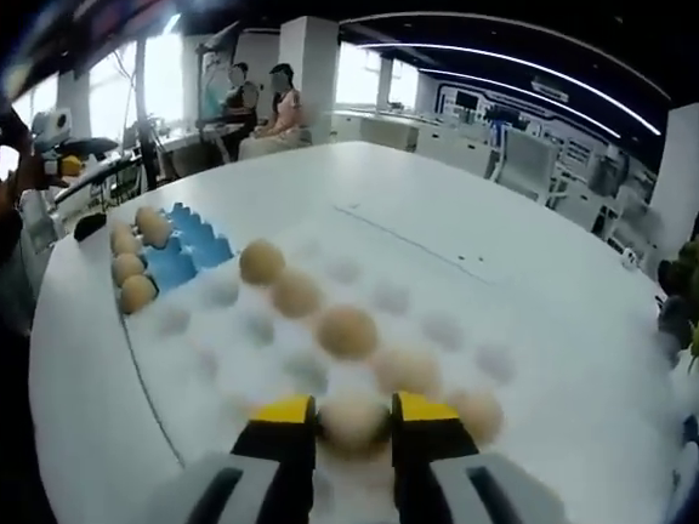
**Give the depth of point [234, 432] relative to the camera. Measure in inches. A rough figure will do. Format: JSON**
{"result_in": 5}

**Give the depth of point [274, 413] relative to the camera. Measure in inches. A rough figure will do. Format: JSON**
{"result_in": 3}

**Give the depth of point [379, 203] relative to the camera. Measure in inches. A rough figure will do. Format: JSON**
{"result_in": 18}

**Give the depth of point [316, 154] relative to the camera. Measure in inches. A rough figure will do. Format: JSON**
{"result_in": 30}

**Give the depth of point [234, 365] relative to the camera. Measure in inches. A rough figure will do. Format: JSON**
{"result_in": 6}

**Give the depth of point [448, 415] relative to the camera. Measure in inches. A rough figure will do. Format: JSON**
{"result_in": 3}

